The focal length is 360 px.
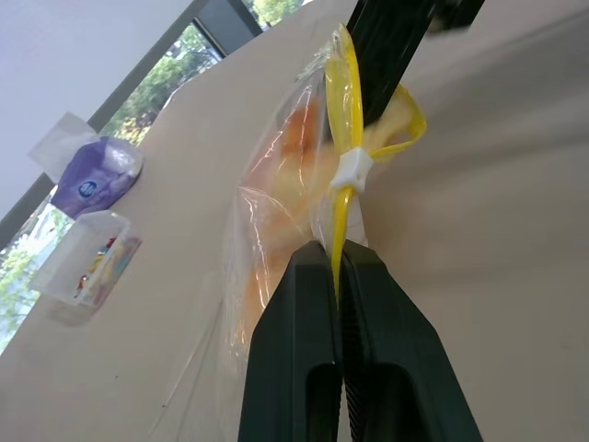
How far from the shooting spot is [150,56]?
2.689ft

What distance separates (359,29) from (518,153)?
0.345 ft

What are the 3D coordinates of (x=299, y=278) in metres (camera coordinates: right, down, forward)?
(0.001, 0.011, 0.074)

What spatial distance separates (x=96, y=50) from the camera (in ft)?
2.407

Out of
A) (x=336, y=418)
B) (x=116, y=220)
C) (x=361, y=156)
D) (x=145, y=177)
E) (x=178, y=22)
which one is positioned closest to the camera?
(x=336, y=418)

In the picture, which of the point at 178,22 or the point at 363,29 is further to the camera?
the point at 178,22

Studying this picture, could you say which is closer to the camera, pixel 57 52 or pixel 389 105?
pixel 389 105

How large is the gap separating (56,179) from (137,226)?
0.187 meters

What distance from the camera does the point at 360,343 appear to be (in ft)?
0.212

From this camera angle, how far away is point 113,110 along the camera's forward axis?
0.735m

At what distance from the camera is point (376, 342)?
6.3 cm

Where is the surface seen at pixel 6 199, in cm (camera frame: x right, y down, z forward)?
(-45.9, -4.1, 57.0)

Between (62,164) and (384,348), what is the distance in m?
0.583

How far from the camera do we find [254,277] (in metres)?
0.139

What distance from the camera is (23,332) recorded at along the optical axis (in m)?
0.452

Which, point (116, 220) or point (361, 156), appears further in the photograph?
point (116, 220)

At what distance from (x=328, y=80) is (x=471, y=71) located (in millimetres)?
165

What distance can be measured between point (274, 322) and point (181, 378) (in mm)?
192

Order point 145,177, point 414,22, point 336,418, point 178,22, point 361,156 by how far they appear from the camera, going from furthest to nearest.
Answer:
point 178,22
point 145,177
point 414,22
point 361,156
point 336,418

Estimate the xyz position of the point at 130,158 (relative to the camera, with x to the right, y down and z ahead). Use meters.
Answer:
(-0.243, -0.097, 0.529)

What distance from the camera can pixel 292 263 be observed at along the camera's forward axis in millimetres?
79

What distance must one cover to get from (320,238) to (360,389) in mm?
36

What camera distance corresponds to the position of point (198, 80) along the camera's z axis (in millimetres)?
714
